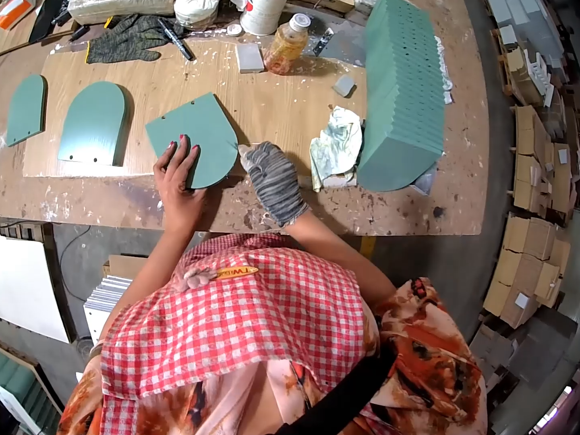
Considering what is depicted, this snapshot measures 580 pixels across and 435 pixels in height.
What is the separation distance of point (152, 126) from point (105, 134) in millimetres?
99

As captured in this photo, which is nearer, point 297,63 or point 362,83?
point 297,63

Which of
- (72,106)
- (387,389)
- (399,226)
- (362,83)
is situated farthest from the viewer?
(399,226)

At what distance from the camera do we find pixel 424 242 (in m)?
1.809

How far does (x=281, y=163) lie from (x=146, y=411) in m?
0.351

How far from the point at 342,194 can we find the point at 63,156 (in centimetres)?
60.9

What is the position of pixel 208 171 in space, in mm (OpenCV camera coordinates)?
(-136, -79, 398)

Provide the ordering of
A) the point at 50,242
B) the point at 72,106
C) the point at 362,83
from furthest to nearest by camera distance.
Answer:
the point at 50,242
the point at 362,83
the point at 72,106

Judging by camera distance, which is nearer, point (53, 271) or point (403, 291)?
point (403, 291)

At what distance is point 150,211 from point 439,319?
1.667ft

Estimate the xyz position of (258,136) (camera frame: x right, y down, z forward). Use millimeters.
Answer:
(-59, -159, 464)

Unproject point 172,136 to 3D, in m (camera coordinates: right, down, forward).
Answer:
(-0.210, -0.148, 0.393)

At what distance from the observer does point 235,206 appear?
470 mm

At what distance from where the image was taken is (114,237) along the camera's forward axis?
3.667ft

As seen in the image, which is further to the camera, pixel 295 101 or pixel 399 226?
pixel 399 226

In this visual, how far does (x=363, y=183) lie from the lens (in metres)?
0.526

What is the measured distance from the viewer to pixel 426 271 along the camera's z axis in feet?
6.379

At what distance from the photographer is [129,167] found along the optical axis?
1.301ft

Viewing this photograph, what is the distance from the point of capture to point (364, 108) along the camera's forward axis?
0.525 meters

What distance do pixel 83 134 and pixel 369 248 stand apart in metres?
1.704

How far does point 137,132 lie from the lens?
1.296 feet

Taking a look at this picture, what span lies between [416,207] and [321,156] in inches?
13.26

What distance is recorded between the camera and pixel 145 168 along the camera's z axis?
40.9cm
